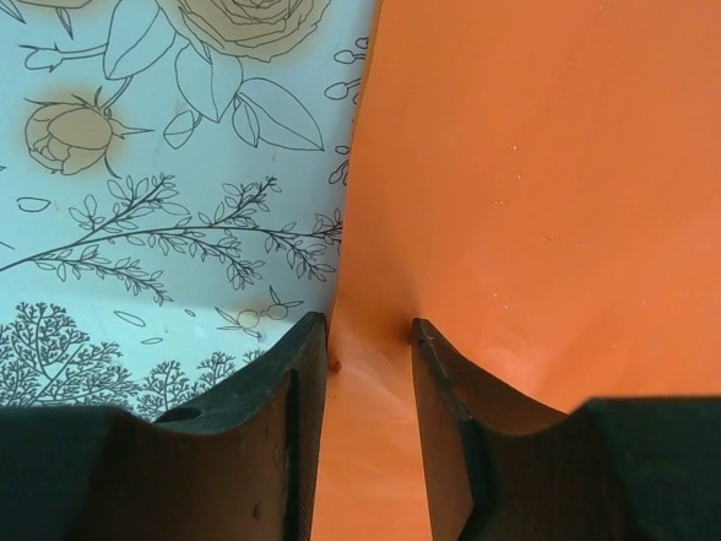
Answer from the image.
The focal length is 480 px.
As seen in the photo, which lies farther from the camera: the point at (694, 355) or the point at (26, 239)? It's the point at (694, 355).
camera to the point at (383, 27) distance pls It's roughly 11.7 centimeters from the lens.
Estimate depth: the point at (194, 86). I'd estimate 11.4 centimeters.
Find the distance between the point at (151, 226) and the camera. About 12.7 centimeters from the camera.
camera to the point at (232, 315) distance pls Maybe 14.6 centimeters.
